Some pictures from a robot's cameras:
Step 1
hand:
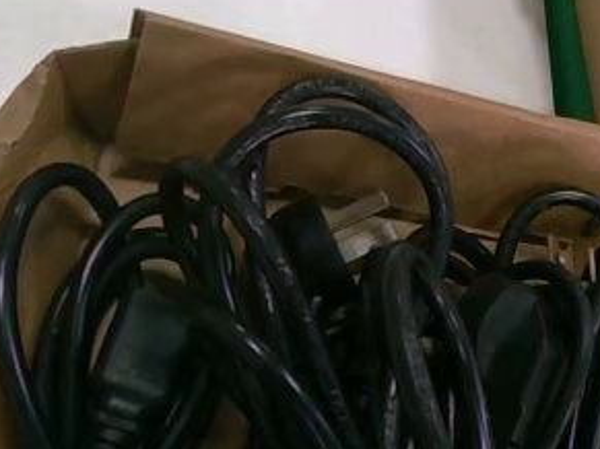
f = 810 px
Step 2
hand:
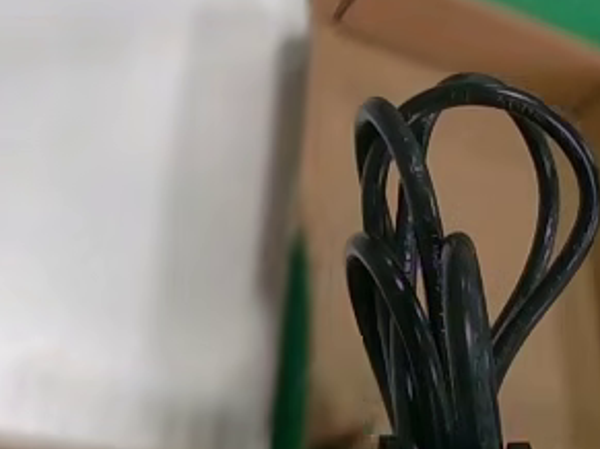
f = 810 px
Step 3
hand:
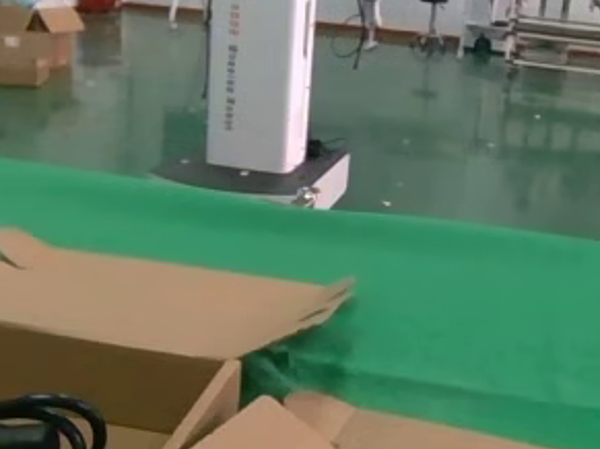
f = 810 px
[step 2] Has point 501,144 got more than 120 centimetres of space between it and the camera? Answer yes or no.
no
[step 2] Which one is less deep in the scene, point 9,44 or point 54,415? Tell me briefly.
Closer: point 54,415
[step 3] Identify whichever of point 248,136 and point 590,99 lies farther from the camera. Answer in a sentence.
I'd go with point 590,99.
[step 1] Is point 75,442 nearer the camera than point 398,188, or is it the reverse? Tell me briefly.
Point 75,442, it seems.
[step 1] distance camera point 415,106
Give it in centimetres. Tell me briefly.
Approximately 25 centimetres.
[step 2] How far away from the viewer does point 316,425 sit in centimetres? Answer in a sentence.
I'd say 31 centimetres.
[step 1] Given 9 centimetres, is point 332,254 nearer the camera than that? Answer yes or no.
no
